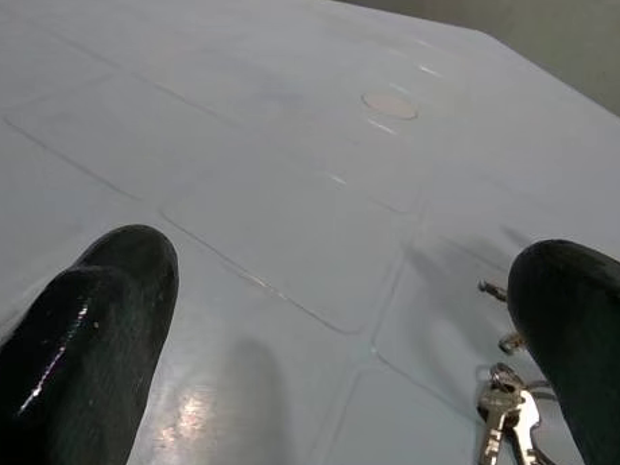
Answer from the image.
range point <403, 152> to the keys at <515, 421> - 21.1 centimetres
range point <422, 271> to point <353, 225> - 4.1 centimetres
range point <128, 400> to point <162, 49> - 37.9 centimetres
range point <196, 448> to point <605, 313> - 11.8 centimetres
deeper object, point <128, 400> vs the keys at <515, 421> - the keys at <515, 421>
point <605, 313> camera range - 7.6 centimetres
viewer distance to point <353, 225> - 27.3 centimetres
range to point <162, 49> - 40.9 centimetres
